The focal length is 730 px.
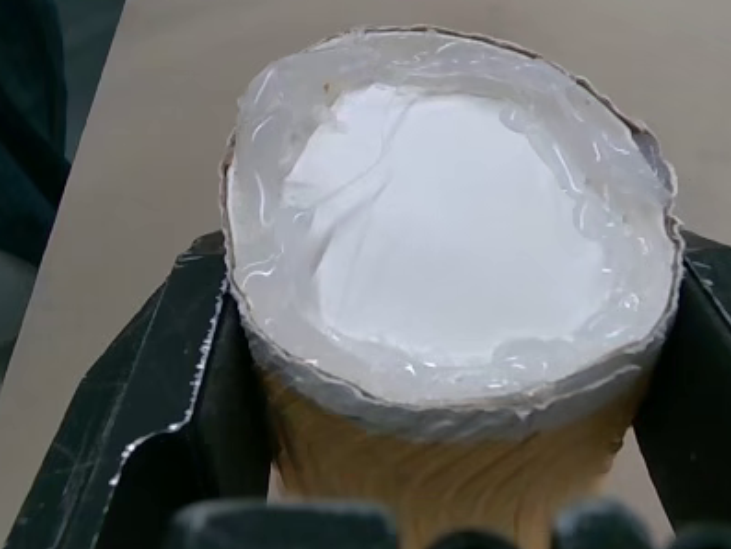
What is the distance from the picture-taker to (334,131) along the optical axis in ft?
0.284

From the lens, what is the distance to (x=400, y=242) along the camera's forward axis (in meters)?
0.077

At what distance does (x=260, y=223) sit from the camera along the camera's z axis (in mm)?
77

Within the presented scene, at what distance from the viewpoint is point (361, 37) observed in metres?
0.095

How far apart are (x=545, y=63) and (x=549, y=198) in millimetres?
22

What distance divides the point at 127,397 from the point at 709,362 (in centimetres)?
5.5

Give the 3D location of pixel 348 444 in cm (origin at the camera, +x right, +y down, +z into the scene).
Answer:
(-0.2, 1.6, 7.1)

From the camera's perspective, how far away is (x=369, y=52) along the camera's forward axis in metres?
0.093

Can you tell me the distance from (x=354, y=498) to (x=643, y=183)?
46 mm

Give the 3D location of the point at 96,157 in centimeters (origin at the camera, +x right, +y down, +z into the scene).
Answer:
(-12.1, -5.3, 32.6)

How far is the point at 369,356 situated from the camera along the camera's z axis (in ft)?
0.222

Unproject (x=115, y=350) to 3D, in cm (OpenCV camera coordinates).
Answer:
(-2.4, 0.7, 7.1)

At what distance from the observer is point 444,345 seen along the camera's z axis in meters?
0.068

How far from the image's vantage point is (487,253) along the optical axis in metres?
0.076

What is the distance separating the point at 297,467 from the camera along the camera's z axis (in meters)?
0.082

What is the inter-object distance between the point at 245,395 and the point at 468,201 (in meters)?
0.032

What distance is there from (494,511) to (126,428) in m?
0.037
